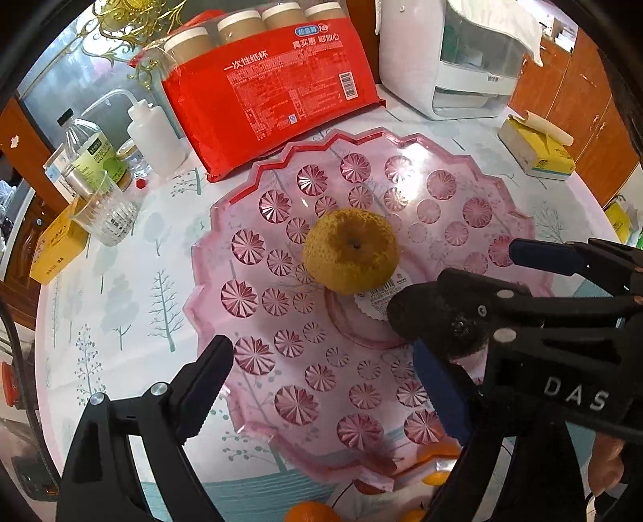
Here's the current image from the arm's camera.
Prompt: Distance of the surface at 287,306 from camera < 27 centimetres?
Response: Yes

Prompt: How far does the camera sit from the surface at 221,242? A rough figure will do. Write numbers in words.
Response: Seventeen centimetres

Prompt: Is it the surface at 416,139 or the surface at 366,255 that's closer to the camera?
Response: The surface at 366,255

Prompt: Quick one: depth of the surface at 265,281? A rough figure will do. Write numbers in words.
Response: Nineteen centimetres

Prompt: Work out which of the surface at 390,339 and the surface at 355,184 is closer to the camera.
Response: The surface at 390,339

